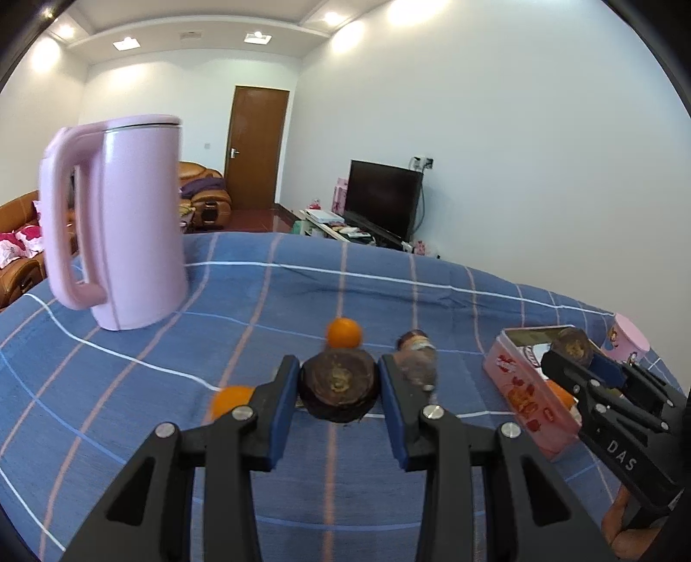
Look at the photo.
**How much more distant than the point at (330, 454) is the point at (548, 166) in centimeters? Digits only.**
66.6

**Report the depth value at the point at (337, 75). Give it in centimeters. Digits only.**
224.6

**How far is the point at (235, 270) from the point at (430, 409) in centimeters? Digits only.**
29.9

**What is the Euclidean distance between the point at (337, 75) and the point at (330, 454) in centimeters? Digits only.**
335.7

**Which of these two is further from the camera: the point at (218, 110), the point at (430, 409)?**
point at (218, 110)

**depth from camera for the point at (235, 270)
Give it in centimeters. Digits only.**
31.9

